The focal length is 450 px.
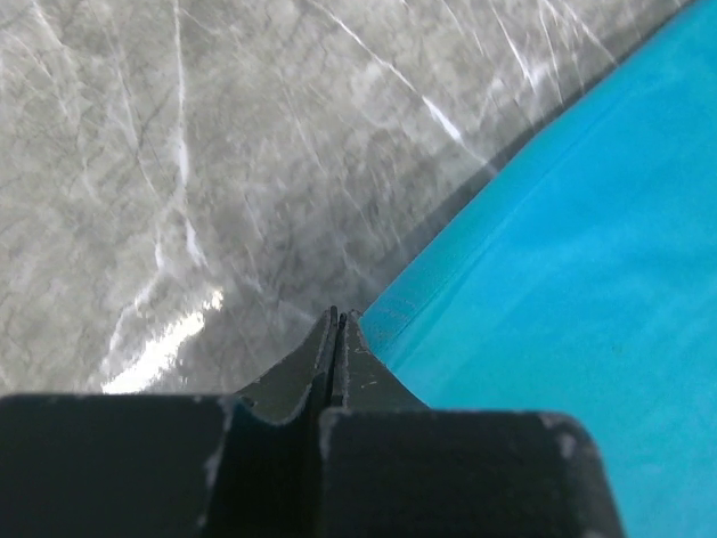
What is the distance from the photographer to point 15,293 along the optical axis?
7.46 inches

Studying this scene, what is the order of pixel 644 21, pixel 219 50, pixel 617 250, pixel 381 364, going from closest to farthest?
pixel 381 364
pixel 219 50
pixel 617 250
pixel 644 21

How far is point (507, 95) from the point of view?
248mm

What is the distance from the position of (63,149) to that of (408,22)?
0.180 metres

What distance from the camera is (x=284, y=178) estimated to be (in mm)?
218

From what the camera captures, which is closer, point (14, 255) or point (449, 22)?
point (14, 255)

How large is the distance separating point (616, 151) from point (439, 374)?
0.158m

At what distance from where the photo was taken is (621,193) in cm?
23.8

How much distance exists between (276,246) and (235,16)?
0.113 m

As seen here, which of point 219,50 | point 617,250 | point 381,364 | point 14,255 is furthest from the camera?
point 617,250

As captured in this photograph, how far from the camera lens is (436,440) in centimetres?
3.2

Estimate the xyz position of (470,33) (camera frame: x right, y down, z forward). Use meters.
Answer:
(0.061, -0.129, 0.243)

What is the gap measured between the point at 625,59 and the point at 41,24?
308 mm

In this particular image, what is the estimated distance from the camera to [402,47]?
0.234 meters

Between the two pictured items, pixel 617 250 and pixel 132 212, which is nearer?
pixel 132 212

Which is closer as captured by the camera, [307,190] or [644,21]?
[307,190]

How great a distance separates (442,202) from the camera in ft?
0.779

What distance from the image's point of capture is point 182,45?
207 mm

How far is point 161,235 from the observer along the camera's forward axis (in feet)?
0.669

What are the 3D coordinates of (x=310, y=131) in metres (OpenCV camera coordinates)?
(-0.024, -0.068, 0.221)

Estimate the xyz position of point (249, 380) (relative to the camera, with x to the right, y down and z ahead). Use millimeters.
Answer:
(-52, 53, 212)

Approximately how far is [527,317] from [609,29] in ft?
0.616
